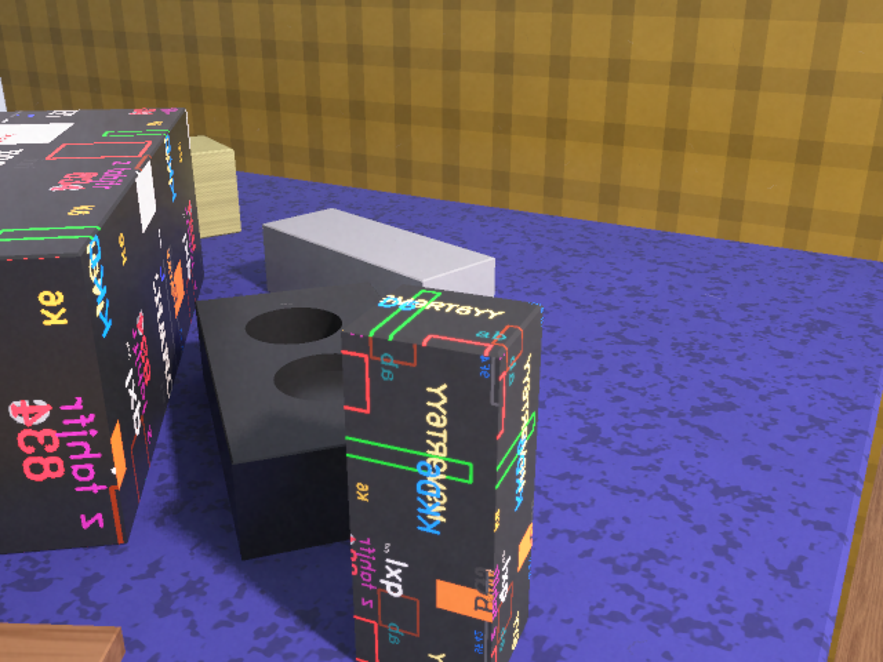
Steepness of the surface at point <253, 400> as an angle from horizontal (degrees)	0 deg
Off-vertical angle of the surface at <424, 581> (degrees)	0 deg
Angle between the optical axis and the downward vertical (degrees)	67 deg
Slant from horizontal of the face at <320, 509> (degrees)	90 deg
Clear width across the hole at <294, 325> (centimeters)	4 centimetres
